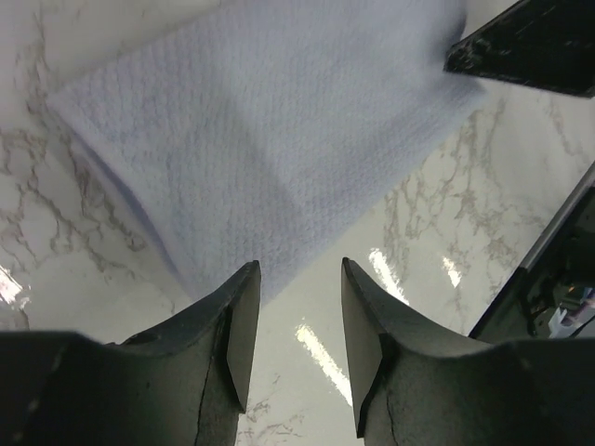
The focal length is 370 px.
Comparing the point at 225,366 with the point at 266,132, the nearer to the camera is the point at 225,366.
Comparing the point at 194,79 with the point at 377,187, the nearer to the camera is the point at 194,79.
Comparing the point at 179,113 with the point at 285,289, the nearer to the camera is the point at 179,113.
Looking through the camera, the point at 379,430 is about 78 millimetres away.
From the point at 179,113 to the point at 379,430 it is 140 millimetres.
The distance of the point at 194,79 from the point at 377,187 is about 120 millimetres.
In the real scene, the point at 225,366 and the point at 285,289 are separated by 135 millimetres, point to point.
